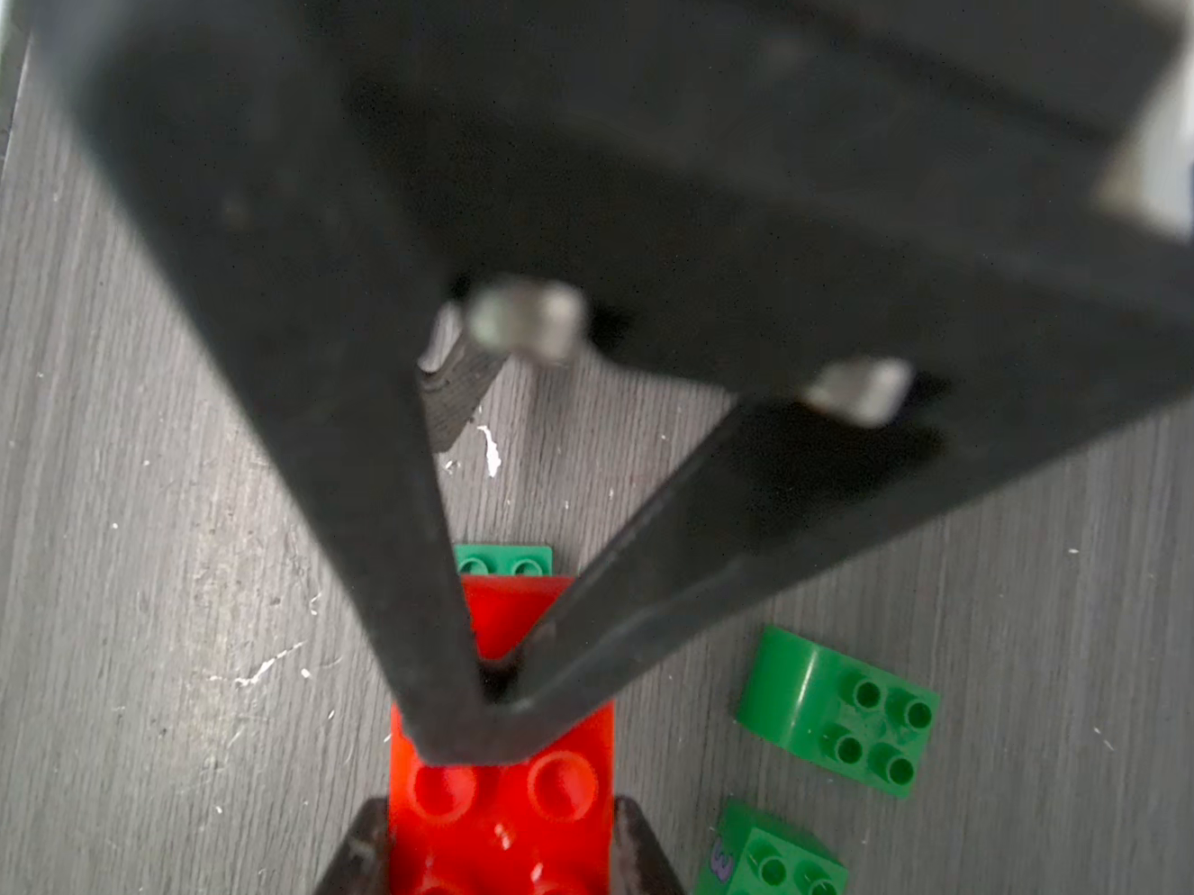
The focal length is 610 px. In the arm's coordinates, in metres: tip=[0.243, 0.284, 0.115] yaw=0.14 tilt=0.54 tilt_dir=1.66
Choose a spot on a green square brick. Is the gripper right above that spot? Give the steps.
Green square brick: pixel (773, 881)
Where the gripper would land: (515, 828)
Error right in the image ≈ 0.079 m
Error up in the image ≈ -0.051 m
Image right, in the arm's axes = (cos(yaw), sin(yaw)) = (cos(0.14), sin(0.14)) = (0.990, 0.140)
Image up, in the arm's axes = (-sin(yaw), cos(yaw)) = (-0.140, 0.990)
Move = error right · image right + error up · image up = 0.079 · (0.990, 0.140) + (-0.051) · (-0.140, 0.990) = (0.085, -0.039) m
New position = tip + move = (0.243, 0.284) + (0.085, -0.039) = (0.328, 0.245) m
Length of the move = √(0.085² + (-0.039)²) = 0.094 m
Lined up (within 0.02 m)? 0.094 ≥ 0.02, so no
